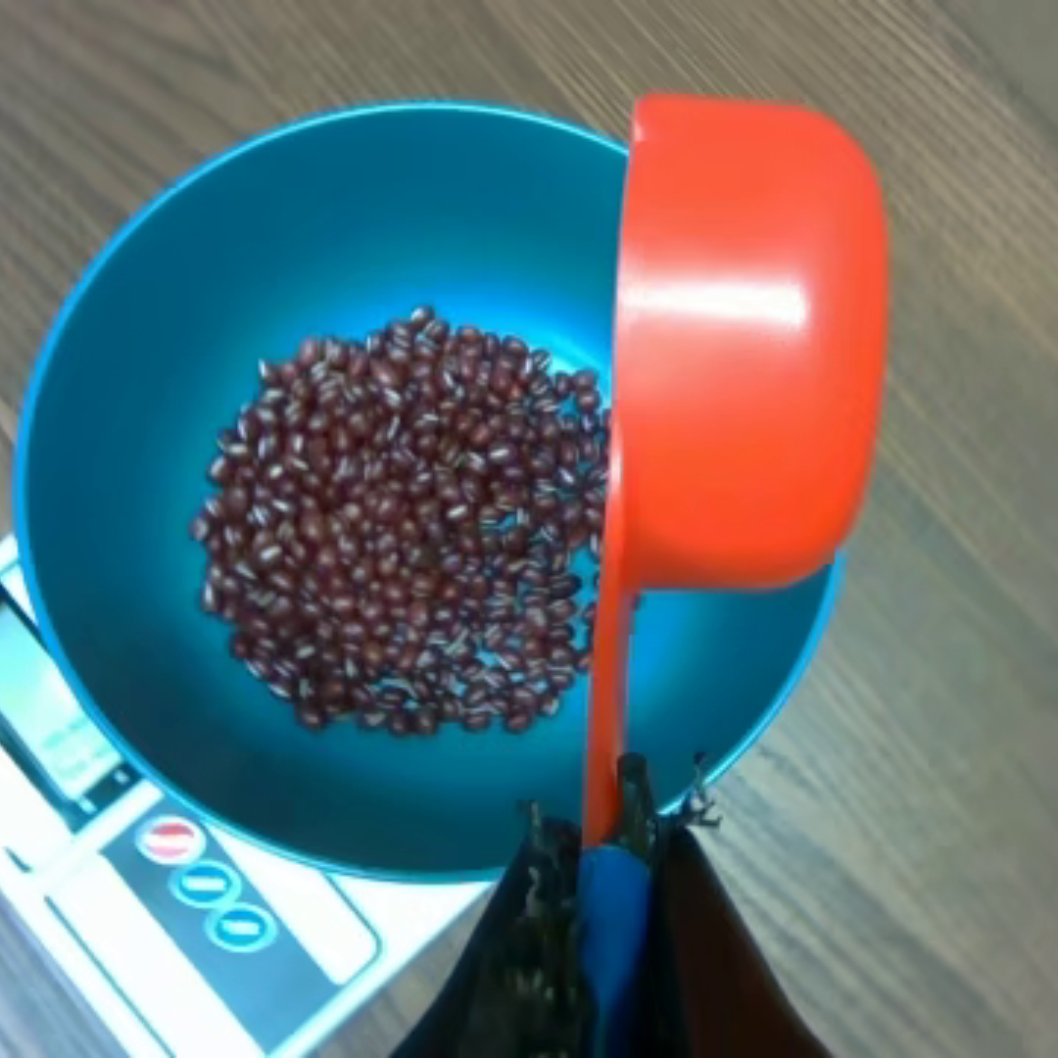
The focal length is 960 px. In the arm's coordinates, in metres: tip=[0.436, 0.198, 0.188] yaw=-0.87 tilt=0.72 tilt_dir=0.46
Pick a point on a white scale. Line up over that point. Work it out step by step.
White scale: at (224, 950)
Spot straight below the gripper: (527, 827)
Gap right in the image ≈ -0.070 m
Gap up in the image ≈ -0.033 m
Image right, in the arm's axes = (cos(yaw), sin(yaw)) = (cos(-0.87), sin(-0.87)) = (0.645, -0.764)
Image up, in the arm's axes = (-sin(yaw), cos(yaw)) = (0.764, 0.645)
Move = gap right * image right + gap up * image up = -0.070 * (0.645, -0.764) + (-0.033) * (0.764, 0.645) = (-0.070, 0.032) m
Goal = tip + move = (0.436, 0.198) + (-0.070, 0.032) = (0.366, 0.230) m
Distance to move = sqrt((-0.070)^2 + 0.032^2) = 0.077 m
Lined up already (within 0.02 m)? 0.077 >= 0.02, so no
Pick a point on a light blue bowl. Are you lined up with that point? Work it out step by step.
Light blue bowl: at (383, 210)
Spot straight below the gripper: (527, 827)
Gap right in the image ≈ -0.042 m
Gap up in the image ≈ 0.145 m
Image right, in the arm's axes = (cos(yaw), sin(yaw)) = (cos(-0.87), sin(-0.87)) = (0.645, -0.764)
Image up, in the arm's axes = (-sin(yaw), cos(yaw)) = (0.764, 0.645)
Move = gap right * image right + gap up * image up = -0.042 * (0.645, -0.764) + 0.145 * (0.764, 0.645) = (0.084, 0.126) m
Goal = tip + move = (0.436, 0.198) + (0.084, 0.126) = (0.520, 0.324) m
Distance to move = sqrt(0.084^2 + 0.126^2) = 0.151 m
Lined up (within 0.02 m)? 0.151 >= 0.02, so no
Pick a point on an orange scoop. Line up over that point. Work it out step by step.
Orange scoop: at (753, 218)
Spot straight below the gripper: (527, 827)
Gap right in the image ≈ 0.008 m
Gap up in the image ≈ 0.065 m
Image right, in the arm's axes = (cos(yaw), sin(yaw)) = (cos(-0.87), sin(-0.87)) = (0.645, -0.764)
Image up, in the arm's axes = (-sin(yaw), cos(yaw)) = (0.764, 0.645)
Move = gap right * image right + gap up * image up = 0.008 * (0.645, -0.764) + 0.065 * (0.764, 0.645) = (0.055, 0.036) m
Goal = tip + move = (0.436, 0.198) + (0.055, 0.036) = (0.491, 0.234) m
Distance to move = sqrt(0.055^2 + 0.036^2) = 0.066 m
Lined up already (within 0.02 m)? 0.066 >= 0.02, so no
